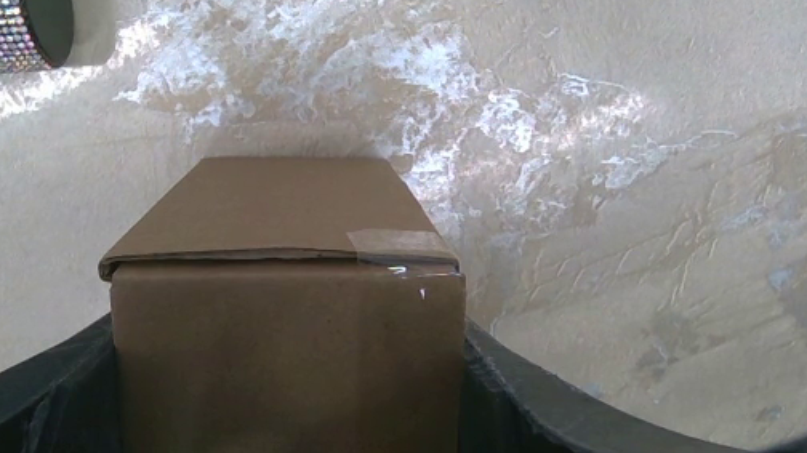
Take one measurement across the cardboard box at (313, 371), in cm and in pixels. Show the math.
True size ≈ 5.8 cm
Endpoints: (120, 371), (461, 371)
Apparent size = 461 − 120 = 341 px
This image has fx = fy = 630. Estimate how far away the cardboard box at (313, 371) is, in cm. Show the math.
Distance from the camera = focal length × true size / apparent size = 630 × 5.8 / 341 = 10.7 cm
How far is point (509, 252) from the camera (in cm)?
21.1
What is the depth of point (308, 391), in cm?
10.6
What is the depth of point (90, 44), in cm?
19.2
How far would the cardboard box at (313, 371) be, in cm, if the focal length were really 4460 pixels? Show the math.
Distance from the camera = focal length × true size / apparent size = 4460 × 5.8 / 341 = 75.9 cm
